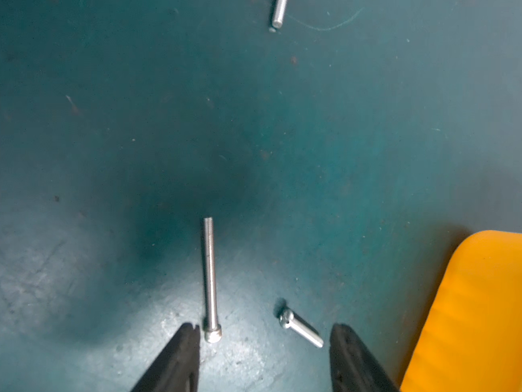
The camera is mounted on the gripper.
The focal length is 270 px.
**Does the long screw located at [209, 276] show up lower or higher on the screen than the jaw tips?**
higher

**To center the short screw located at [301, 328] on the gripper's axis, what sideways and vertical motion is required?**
right: 1.9 cm, down: 4.2 cm

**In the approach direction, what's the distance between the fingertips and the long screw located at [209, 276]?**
3.3 cm

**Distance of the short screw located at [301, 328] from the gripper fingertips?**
5.9 cm

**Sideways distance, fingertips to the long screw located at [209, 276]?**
left: 2.7 cm

